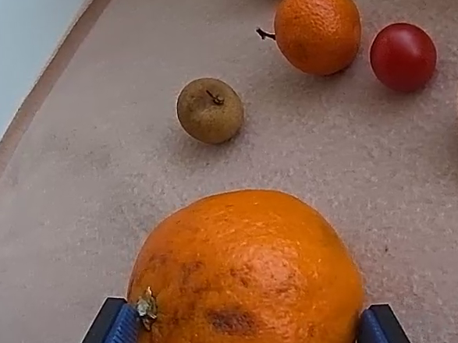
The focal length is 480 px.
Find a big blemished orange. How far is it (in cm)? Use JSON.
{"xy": [247, 314], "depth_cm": 10.5}
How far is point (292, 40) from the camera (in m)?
0.18
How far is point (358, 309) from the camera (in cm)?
11.8
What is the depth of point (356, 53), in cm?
17.9
